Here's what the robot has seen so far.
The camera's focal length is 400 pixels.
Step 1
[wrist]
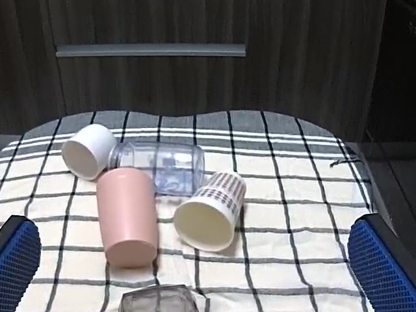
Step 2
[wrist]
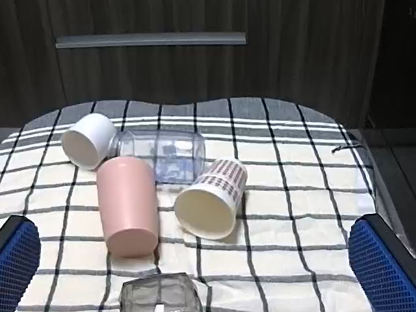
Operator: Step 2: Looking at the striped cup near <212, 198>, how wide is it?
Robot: Around 69 mm across.
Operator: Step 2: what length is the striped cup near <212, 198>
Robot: About 101 mm, I think.
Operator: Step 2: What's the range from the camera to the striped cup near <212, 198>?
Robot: I'd estimate 439 mm.
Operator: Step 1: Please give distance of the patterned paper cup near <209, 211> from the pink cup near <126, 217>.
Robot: Close to 94 mm.
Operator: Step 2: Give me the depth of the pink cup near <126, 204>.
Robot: Around 439 mm.
